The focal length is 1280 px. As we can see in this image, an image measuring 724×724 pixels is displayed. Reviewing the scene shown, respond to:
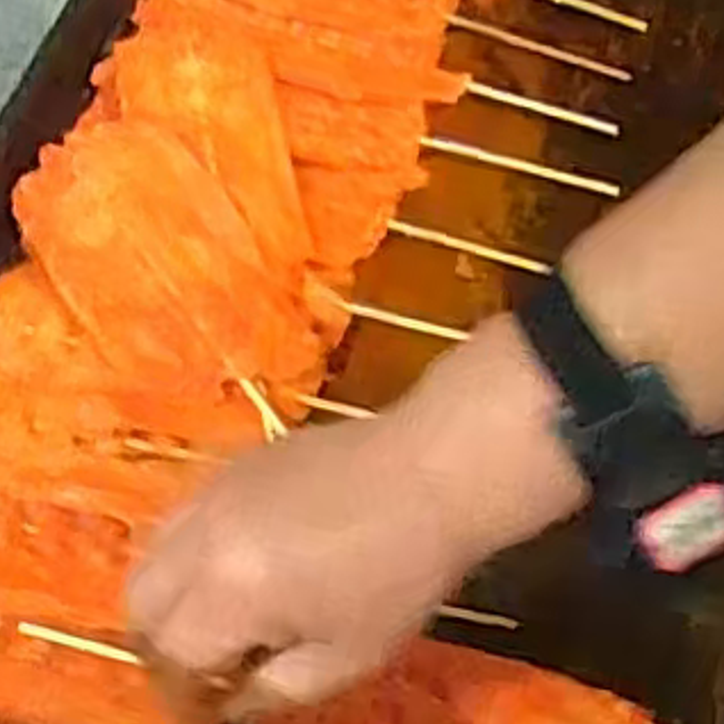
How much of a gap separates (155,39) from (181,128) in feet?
0.204

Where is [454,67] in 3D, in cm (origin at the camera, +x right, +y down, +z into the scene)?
(5.1, -16.3, 71.0)

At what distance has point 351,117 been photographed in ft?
2.232

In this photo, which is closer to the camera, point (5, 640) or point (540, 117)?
point (5, 640)

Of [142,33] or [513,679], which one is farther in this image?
[142,33]

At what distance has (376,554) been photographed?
0.384 meters

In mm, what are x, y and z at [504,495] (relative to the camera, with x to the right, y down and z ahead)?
(42, 39, 378)

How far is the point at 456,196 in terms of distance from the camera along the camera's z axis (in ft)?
2.168

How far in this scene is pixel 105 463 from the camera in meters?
0.560

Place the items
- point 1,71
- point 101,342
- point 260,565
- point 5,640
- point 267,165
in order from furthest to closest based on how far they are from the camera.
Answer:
1. point 1,71
2. point 267,165
3. point 101,342
4. point 5,640
5. point 260,565

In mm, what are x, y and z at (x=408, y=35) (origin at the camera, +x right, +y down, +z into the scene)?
(26, -184, 721)

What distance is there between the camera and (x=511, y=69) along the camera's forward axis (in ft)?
2.355

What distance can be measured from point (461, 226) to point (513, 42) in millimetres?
143

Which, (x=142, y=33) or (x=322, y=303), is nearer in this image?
(x=322, y=303)

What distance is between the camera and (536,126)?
0.696m

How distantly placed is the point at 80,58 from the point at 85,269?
150 mm

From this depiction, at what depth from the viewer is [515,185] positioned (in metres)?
0.673

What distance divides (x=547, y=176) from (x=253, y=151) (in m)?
0.155

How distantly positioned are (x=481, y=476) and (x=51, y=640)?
0.221 metres

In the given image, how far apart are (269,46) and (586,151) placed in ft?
0.595

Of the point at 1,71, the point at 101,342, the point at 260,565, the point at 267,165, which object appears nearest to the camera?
the point at 260,565

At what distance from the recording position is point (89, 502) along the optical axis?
549 millimetres

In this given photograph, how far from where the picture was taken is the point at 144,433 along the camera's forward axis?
1.854 ft
